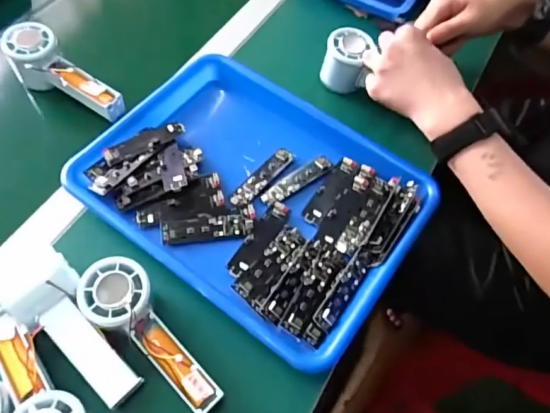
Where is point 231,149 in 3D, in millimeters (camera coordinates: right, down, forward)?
(-51, -66, 531)

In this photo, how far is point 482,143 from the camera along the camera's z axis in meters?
0.439

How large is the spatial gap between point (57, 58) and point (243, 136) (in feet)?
0.789

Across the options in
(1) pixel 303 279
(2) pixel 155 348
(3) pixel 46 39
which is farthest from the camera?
(3) pixel 46 39

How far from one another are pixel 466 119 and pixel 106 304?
36.7 cm

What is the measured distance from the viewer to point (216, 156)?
1.723 feet

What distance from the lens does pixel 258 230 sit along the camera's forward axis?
47.2 centimetres

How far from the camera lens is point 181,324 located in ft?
1.443

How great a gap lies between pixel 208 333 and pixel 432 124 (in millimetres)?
301

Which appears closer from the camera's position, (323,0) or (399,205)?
(399,205)

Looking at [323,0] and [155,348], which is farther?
[323,0]

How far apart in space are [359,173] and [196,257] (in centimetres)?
20.2

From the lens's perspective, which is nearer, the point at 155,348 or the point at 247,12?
the point at 155,348

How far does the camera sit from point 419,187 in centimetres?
49.2

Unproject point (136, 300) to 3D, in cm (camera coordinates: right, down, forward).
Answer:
(-11.5, 7.8, 38.1)

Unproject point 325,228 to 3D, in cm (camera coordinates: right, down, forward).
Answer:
(5.3, 2.3, 47.6)

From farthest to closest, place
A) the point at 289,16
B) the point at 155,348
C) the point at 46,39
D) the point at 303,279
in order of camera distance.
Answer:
the point at 289,16
the point at 46,39
the point at 303,279
the point at 155,348

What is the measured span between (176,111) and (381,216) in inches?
10.73

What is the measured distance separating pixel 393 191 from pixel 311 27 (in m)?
0.306

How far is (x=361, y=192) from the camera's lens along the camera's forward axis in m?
0.491

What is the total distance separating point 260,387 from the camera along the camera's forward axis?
0.405 m

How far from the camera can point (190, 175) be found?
490 millimetres

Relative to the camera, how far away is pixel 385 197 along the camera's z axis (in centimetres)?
48.4
